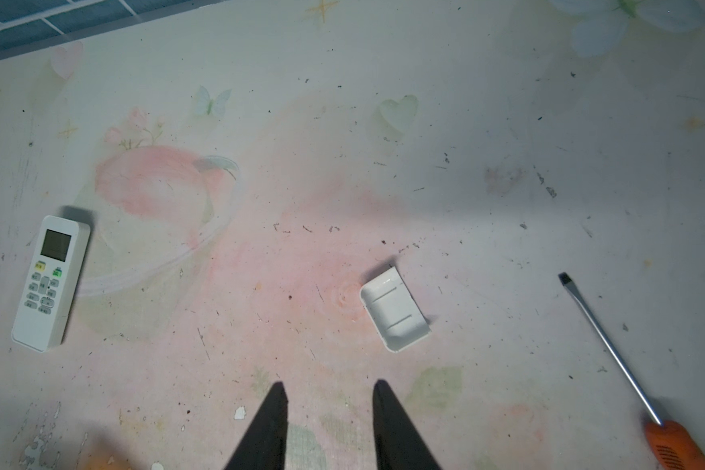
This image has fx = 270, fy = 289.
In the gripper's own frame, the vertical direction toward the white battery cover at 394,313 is down.
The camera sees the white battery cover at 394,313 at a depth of 22.4 cm.
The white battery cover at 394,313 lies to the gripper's right.
